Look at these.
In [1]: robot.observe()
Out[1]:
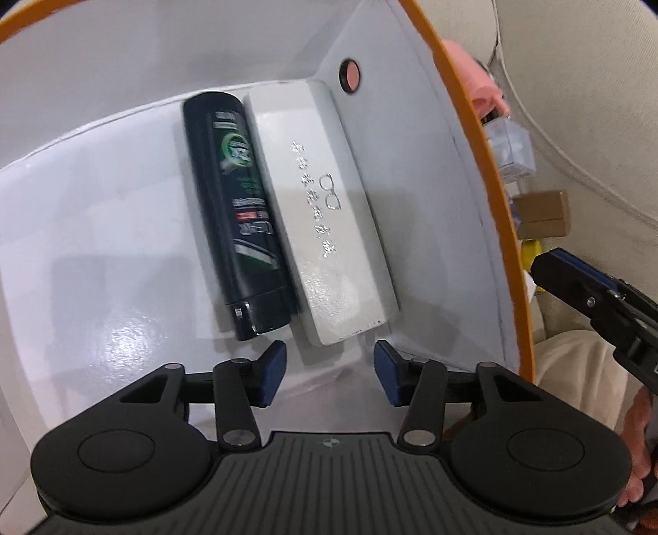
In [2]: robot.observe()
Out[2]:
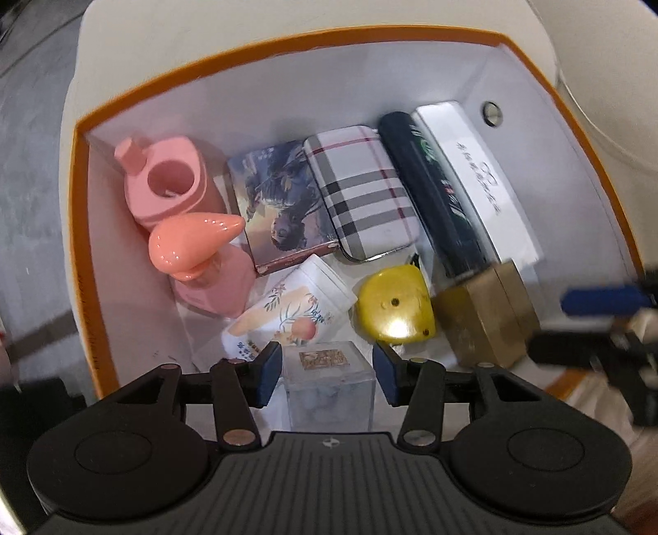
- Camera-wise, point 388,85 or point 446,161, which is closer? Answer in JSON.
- {"estimate": "point 388,85"}
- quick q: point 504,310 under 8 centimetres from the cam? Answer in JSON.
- {"estimate": false}
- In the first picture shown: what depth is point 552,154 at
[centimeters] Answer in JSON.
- {"estimate_cm": 25.5}
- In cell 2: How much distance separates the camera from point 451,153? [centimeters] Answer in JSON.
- {"estimate_cm": 21.9}
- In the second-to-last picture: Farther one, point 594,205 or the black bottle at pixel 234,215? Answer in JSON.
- {"estimate": "point 594,205"}
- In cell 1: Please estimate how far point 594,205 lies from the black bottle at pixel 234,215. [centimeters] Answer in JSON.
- {"estimate_cm": 34.3}
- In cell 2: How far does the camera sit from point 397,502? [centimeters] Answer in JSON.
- {"estimate_cm": 4.1}
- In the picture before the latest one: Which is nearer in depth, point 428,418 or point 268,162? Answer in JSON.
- {"estimate": "point 428,418"}
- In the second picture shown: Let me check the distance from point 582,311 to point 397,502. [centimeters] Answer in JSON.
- {"estimate_cm": 17.4}
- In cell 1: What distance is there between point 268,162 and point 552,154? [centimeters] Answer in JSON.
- {"estimate_cm": 29.9}
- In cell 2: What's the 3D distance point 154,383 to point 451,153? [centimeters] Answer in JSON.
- {"estimate_cm": 24.4}
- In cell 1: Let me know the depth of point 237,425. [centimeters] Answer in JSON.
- {"estimate_cm": 6.5}
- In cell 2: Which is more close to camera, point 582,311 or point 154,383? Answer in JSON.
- {"estimate": "point 154,383"}
